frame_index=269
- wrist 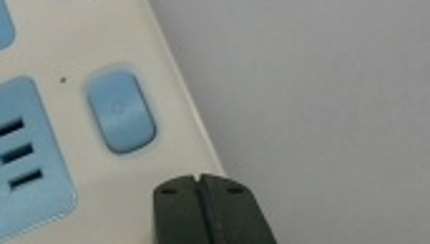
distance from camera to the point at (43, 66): 125 mm
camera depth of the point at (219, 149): 152 mm
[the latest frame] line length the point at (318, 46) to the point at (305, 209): 47 mm
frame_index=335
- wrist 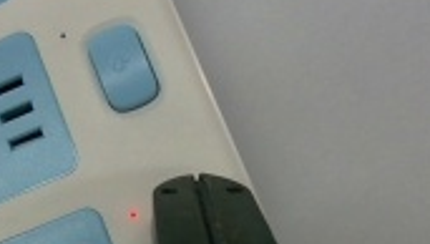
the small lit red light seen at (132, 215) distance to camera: 112 mm
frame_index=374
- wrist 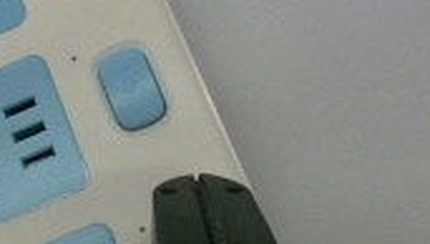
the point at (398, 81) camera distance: 158 mm
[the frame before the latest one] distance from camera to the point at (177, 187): 107 mm
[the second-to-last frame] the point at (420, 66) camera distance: 152 mm
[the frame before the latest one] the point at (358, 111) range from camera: 149 mm
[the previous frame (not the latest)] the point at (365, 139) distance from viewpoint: 148 mm
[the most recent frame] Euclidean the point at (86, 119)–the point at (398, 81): 87 mm
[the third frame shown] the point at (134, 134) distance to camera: 122 mm
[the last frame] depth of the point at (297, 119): 155 mm
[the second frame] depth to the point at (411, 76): 152 mm
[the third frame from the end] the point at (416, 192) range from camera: 149 mm
